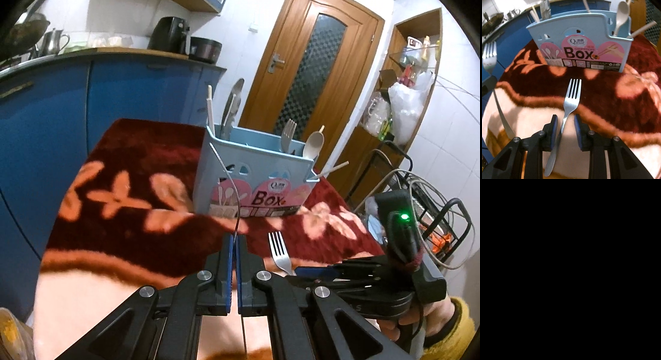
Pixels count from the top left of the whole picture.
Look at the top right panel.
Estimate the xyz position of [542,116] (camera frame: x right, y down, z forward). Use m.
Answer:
(-0.048, 0.045, 0.131)

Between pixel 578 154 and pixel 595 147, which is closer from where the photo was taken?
pixel 595 147

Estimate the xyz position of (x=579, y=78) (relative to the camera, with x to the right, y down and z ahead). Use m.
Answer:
(0.014, -0.021, 0.157)

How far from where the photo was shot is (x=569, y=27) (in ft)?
0.33

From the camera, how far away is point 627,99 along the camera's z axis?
0.389 feet

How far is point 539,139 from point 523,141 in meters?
0.02

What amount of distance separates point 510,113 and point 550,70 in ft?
0.44

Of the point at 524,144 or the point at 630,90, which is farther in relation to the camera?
the point at 630,90

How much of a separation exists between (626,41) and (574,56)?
0.10m

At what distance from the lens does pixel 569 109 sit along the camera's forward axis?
0.421ft

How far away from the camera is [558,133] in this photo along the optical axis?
0.11 m

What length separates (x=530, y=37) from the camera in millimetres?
526

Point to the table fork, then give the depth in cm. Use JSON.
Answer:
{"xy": [572, 99], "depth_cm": 13.6}

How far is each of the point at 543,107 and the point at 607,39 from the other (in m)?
0.15

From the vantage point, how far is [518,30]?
0.42 metres

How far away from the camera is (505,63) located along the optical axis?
1.645 feet

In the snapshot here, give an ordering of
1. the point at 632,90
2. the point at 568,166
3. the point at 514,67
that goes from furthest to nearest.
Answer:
the point at 514,67 > the point at 632,90 > the point at 568,166

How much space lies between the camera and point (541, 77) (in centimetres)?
17.5
